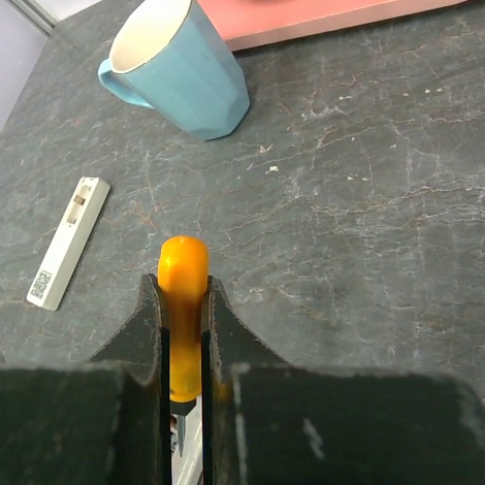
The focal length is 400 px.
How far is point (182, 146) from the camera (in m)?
0.406
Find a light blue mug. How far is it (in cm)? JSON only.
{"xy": [170, 64], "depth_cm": 29.0}
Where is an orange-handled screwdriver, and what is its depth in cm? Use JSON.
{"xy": [185, 255], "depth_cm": 11.9}
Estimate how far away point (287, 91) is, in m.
0.350
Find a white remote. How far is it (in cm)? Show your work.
Pixel: (86, 203)
Edge pixels: (40, 305), (97, 177)
Apparent size = sqrt((97 - 40)**2 + (305 - 177)**2) = 140 px
True size ~ 14.7 cm
Depth = focal length * true size / apparent size = 400 * 14.7 / 140 = 42.0 cm
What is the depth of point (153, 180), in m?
0.412
